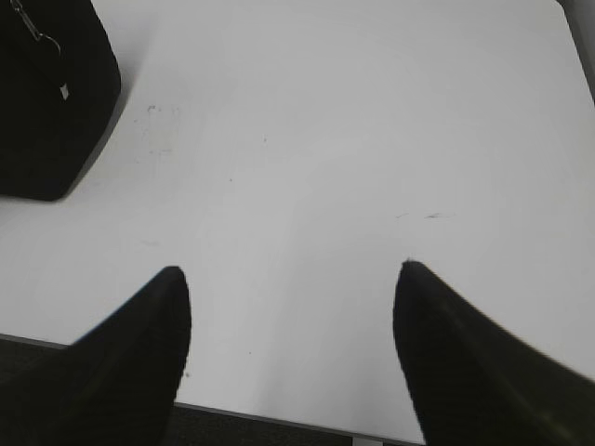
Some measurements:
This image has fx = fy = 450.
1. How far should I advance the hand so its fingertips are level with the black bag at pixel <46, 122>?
approximately 0.248 m
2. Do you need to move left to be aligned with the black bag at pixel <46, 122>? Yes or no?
yes
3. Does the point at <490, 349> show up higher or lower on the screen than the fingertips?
lower
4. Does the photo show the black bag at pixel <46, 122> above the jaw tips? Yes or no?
yes
